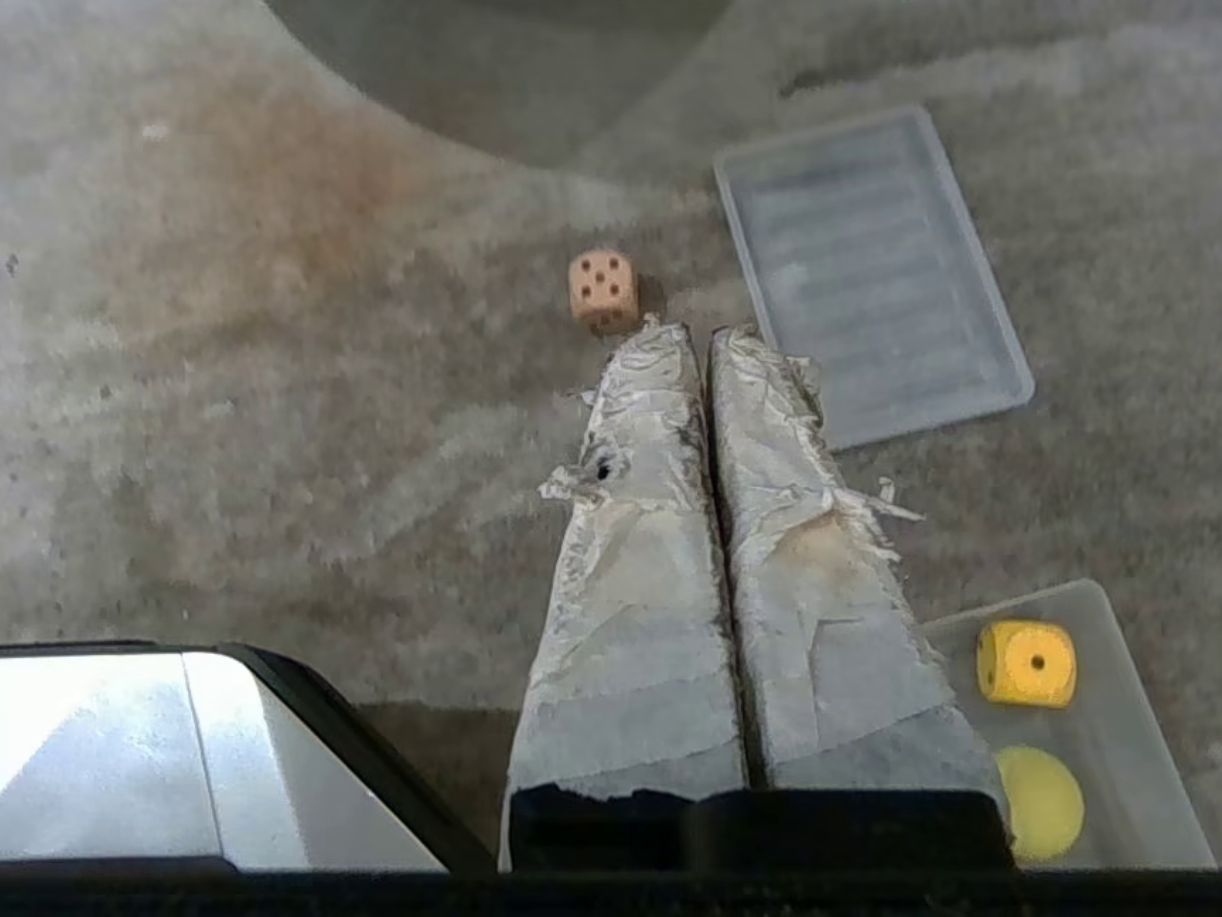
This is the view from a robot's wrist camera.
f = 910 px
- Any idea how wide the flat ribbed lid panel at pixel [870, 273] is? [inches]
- roughly 7.4 in
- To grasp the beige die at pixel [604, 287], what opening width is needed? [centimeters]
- Best guess: 5.4 cm.
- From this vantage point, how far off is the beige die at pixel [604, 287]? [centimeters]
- 69.5 cm from the camera.
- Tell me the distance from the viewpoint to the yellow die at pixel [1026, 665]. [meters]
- 0.580 m or so.
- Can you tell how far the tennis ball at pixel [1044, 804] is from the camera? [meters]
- Roughly 0.551 m from the viewpoint.
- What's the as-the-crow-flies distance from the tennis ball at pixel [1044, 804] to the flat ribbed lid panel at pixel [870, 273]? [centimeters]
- Around 39.8 cm.
